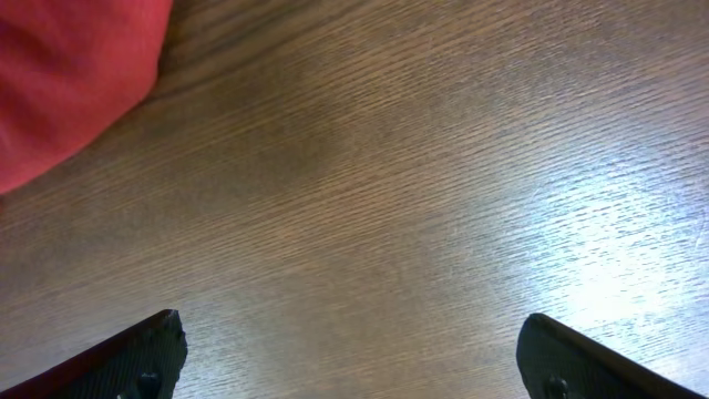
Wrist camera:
to reach the fabric @ x=80, y=44 the gripper should move how much each direction in its frame
a) right: 122 millimeters / down: 67 millimeters / forward: 100 millimeters
b) left: 122 millimeters / up: 67 millimeters / forward: 100 millimeters
c) right: 122 millimeters / up: 67 millimeters / forward: 100 millimeters
d) left: 122 millimeters / down: 67 millimeters / forward: 100 millimeters
b) left: 122 millimeters / up: 67 millimeters / forward: 100 millimeters
